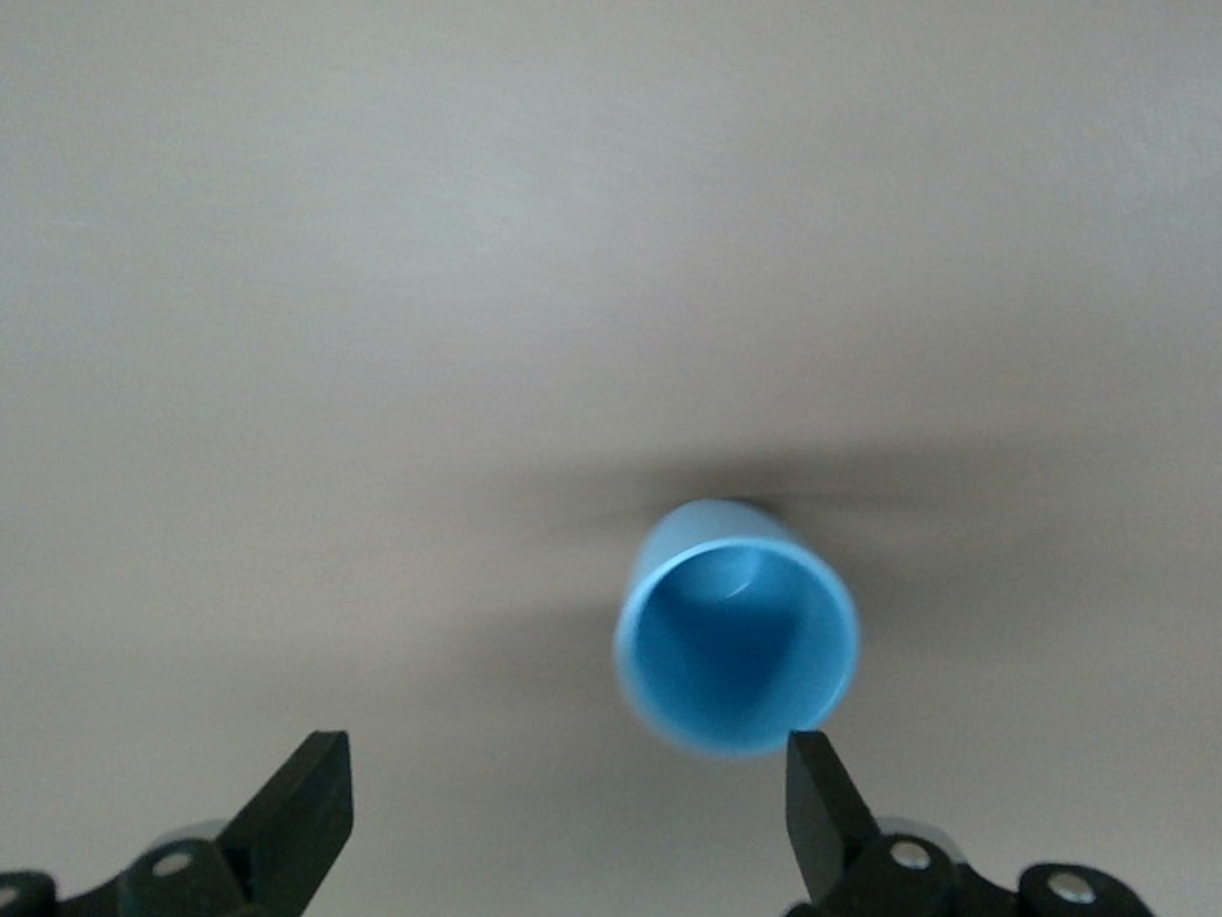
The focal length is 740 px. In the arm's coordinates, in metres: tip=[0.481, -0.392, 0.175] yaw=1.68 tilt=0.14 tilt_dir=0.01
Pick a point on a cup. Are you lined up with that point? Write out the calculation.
Cup: at (736, 652)
Spot straight below the gripper: (599, 514)
Offset right in the picture ≈ 0.057 m
Offset up in the picture ≈ -0.048 m
Picture right, in the arm's axes = (cos(yaw), sin(yaw)) = (cos(1.68), sin(1.68)) = (-0.109, 0.994)
Picture up, in the arm's axes = (-sin(yaw), cos(yaw)) = (-0.994, -0.109)
Move = offset right · picture right + offset up · picture up = 0.057 · (-0.109, 0.994) + (-0.048) · (-0.994, -0.109) = (0.041, 0.062) m
Target = tip + move = (0.481, -0.392) + (0.041, 0.062) = (0.522, -0.330) m
Distance to move = √(0.041² + 0.062²) = 0.074 m
Lined up (within 0.02 m)? 0.074 ≥ 0.02, so no
